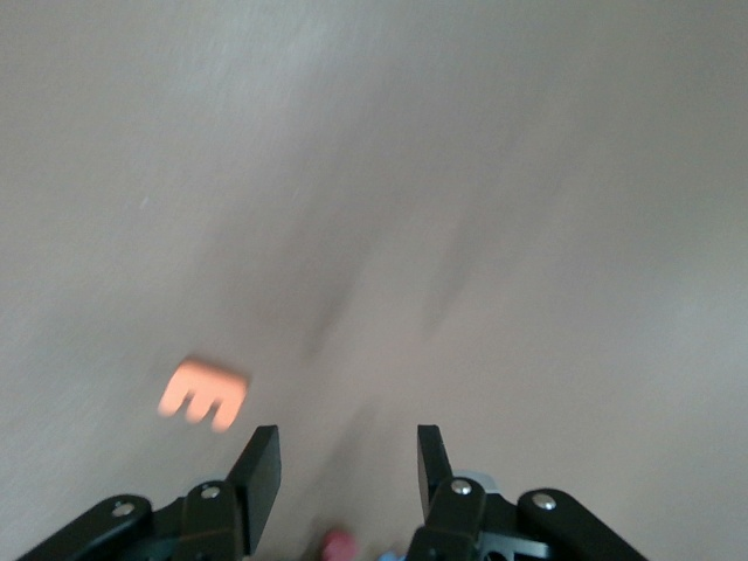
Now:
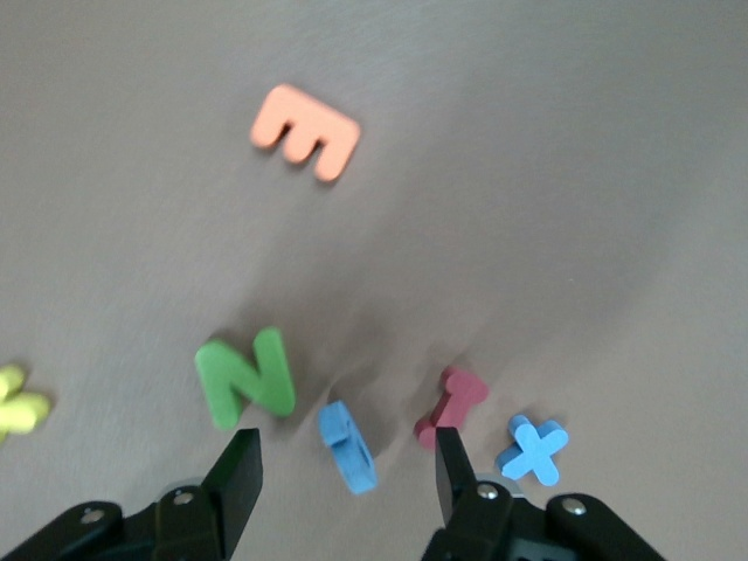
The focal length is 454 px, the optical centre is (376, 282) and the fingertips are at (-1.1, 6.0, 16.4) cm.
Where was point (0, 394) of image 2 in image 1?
out of view
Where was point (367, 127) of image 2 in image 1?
[253, 380]
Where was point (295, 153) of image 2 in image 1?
[195, 415]
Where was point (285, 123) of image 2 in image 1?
[187, 394]
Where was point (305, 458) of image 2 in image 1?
out of view
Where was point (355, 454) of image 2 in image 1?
out of view
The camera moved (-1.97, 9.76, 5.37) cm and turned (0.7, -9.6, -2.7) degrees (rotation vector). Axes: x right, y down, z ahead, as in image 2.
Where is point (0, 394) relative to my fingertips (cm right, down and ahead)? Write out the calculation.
Same point in image 1: out of view, so can't triangulate
Estimated depth ≈ 14.9 cm
Right of the camera ≈ -12.5 cm
Down from the camera ≈ 3.7 cm
From the fingertips = (right, down, depth) - fingertips = (-12.5, 3.7, 14.9) - (-1.1, 6.0, 16.4) = (-11.4, -2.3, -1.5) cm
Between the fingers? no
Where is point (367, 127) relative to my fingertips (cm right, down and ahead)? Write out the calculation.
Same point in image 1: (253, 380)
Lens distortion: small
Corrected for the turn = (253, 380) rotated by (-0.7, 9.6, 2.7) degrees = (327, 379)
Disparity in y = 379 - 127 = 252 px
Pixels from centre = 379 - 282 = 97 px
Depth = (focal length · move down - pixels from centre · move ahead) / disparity = (454 · 9.76 - 97 · 5.37) / 252 = (4431.04 - 520.89) / 252 = 3910.15 / 252 = 15.5 cm
Right of the camera = (x - centre x) · depth / focal length = (367 - 376) · 15.5 / 454 = -0.3 cm
Down from the camera = (y - centre y) · depth / focal length = (127 - 282) · 15.5 / 454 = -5.3 cm
From the fingertips = (right, down, depth) - fingertips = (-0.3, -5.3, 15.5) - (-1.1, 6.0, 16.4) = (0.8, -11.3, -0.9) cm
Between the fingers? no
